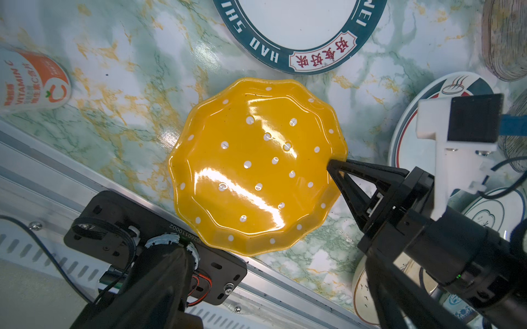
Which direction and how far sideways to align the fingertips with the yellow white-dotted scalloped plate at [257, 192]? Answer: Estimate: 0.018 meters to the left.
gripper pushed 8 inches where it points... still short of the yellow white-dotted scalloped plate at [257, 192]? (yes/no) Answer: no
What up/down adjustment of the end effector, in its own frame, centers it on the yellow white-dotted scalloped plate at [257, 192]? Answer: Go 0.055 meters down.
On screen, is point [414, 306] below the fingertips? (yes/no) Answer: Yes.
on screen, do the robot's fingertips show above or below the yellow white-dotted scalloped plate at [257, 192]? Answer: In the picture, the robot's fingertips are below the yellow white-dotted scalloped plate at [257, 192].
